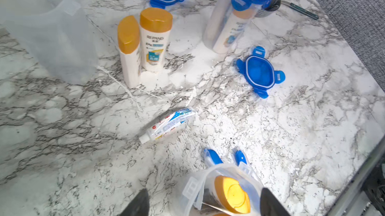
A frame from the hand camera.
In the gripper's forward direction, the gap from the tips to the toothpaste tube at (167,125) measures 7 inches.
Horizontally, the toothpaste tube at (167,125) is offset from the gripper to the left.
